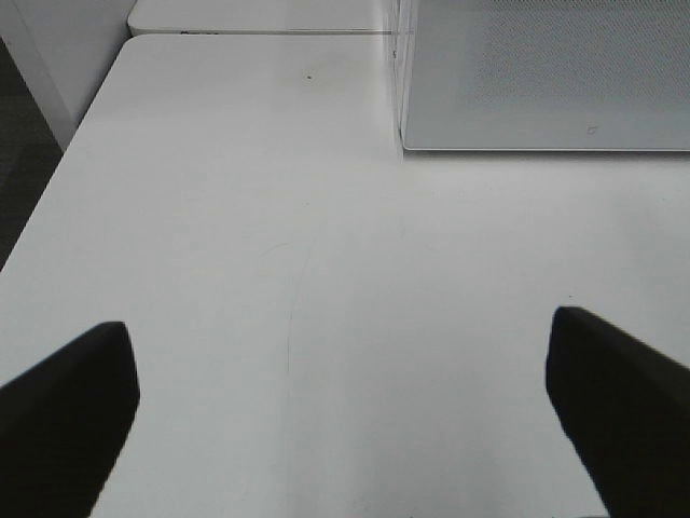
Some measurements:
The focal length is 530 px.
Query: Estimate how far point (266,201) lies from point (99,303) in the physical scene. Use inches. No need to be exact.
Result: 7 in
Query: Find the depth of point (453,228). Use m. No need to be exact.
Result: 0.48 m
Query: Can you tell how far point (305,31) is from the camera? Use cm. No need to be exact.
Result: 70 cm
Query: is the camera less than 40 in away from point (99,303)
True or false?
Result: True
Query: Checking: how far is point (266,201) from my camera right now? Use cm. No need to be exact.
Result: 50 cm
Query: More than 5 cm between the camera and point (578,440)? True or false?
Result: True
